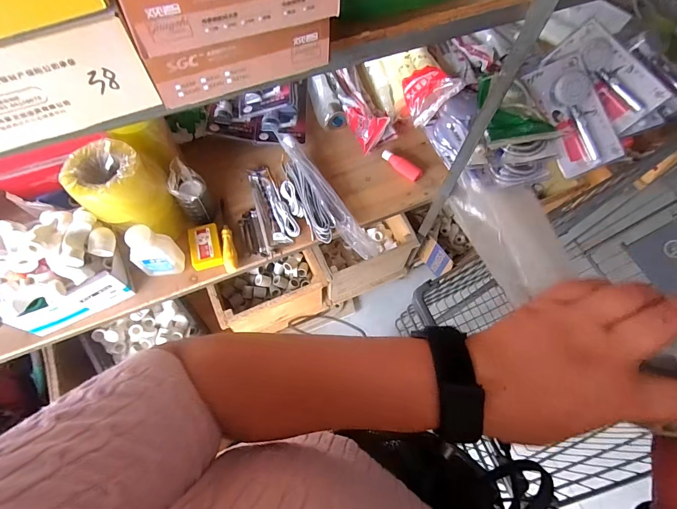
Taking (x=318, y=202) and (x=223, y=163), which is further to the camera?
(x=223, y=163)

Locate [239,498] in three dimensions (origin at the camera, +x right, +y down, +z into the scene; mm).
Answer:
(-50, 123, 179)

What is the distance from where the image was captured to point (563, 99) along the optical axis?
913mm

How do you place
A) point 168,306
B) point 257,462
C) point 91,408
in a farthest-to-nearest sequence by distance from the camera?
point 168,306
point 257,462
point 91,408

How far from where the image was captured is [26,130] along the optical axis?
0.32 metres

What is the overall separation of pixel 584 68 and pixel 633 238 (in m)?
0.48

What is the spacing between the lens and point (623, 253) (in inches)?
33.37

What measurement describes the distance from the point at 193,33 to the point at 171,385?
285 millimetres

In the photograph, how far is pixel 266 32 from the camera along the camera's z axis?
0.33m

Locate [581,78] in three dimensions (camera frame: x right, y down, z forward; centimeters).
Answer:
(61.5, -44.6, 90.0)

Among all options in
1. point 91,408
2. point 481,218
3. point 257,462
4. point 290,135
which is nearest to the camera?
point 91,408

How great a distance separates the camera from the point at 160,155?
0.72 m

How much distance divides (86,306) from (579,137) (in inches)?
48.25

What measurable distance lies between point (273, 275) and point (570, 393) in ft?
3.19

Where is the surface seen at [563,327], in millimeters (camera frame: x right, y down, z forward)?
(129, 42, 203)

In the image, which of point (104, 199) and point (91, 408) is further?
point (104, 199)

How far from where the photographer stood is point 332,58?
17.24 inches

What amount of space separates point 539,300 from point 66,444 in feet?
0.84

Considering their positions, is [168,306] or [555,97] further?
[168,306]

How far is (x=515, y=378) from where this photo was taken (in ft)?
0.64

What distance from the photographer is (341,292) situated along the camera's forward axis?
3.890 feet

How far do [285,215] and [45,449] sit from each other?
2.354 feet

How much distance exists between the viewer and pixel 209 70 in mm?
344
